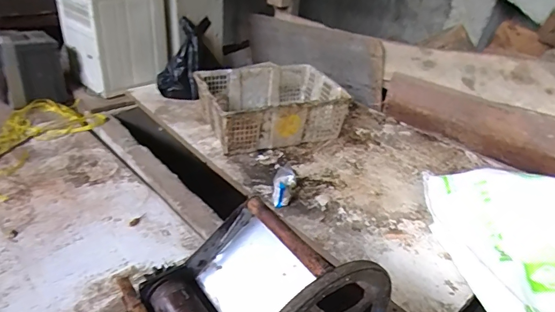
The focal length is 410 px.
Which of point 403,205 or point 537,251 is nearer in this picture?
point 537,251

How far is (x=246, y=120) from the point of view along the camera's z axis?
124.5 centimetres

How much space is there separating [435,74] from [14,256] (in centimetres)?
141.7

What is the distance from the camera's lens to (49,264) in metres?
0.91

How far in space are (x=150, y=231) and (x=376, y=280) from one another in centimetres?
67.8

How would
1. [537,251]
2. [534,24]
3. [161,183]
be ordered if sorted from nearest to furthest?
[537,251]
[161,183]
[534,24]

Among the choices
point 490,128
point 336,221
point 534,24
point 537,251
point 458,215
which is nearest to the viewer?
point 537,251

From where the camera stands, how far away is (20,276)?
87.4cm

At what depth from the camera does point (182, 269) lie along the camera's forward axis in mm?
591

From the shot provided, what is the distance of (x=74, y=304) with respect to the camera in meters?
0.82

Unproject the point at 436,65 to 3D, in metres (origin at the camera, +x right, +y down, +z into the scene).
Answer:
(0.576, -0.327, 1.473)

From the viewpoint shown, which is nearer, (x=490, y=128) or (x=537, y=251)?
(x=537, y=251)

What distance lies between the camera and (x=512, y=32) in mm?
2307

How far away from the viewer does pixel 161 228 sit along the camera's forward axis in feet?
3.40

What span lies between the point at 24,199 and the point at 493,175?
120.8 centimetres

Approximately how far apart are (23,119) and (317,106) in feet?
3.42

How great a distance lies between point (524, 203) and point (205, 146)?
0.90 meters

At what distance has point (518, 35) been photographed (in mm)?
2274

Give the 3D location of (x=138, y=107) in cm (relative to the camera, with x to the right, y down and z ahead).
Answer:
(-55.5, -19.3, 162.0)

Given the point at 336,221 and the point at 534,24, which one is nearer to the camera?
the point at 336,221

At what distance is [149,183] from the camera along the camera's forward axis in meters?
1.18

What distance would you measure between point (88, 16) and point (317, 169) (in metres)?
1.04

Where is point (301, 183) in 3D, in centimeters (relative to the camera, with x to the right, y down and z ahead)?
(7.0, 8.1, 119.2)
